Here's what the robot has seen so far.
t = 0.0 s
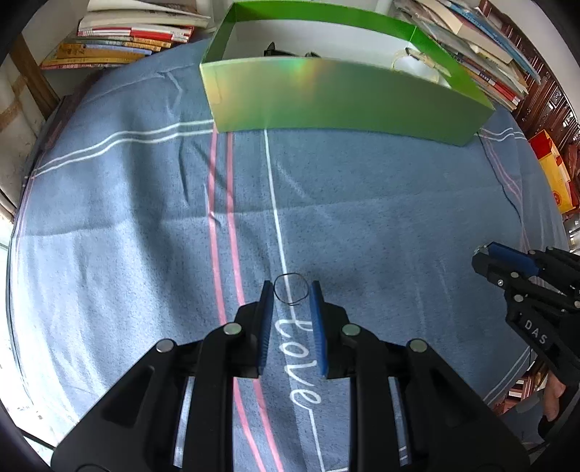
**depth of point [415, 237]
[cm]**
15.7 cm

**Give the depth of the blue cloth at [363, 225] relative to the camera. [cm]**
15.8 cm

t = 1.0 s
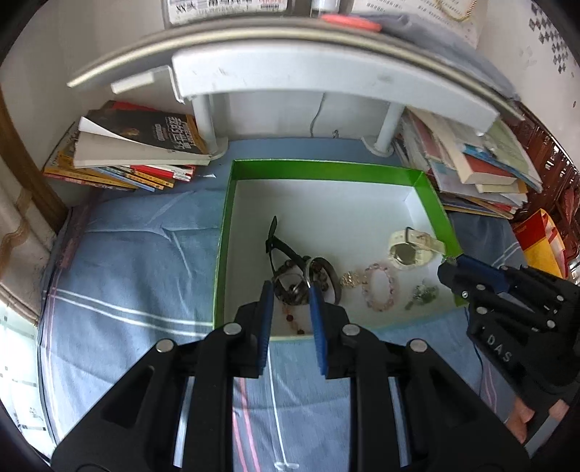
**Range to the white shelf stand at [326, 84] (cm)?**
10.5 cm

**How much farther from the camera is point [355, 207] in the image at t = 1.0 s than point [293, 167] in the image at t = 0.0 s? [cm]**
15.7 cm

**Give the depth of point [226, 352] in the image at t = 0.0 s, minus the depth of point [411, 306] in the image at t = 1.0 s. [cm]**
-18.3 cm

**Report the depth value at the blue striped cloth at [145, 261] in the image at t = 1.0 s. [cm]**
25.6 cm

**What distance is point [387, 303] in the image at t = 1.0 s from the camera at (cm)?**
25.0 cm

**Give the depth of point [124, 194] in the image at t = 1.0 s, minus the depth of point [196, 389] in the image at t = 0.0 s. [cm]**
26.4 cm

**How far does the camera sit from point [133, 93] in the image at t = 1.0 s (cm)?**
28.5 cm

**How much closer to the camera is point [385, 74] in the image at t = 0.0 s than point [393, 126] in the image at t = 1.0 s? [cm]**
24.5 cm

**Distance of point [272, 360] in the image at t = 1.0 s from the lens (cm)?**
21.0 cm

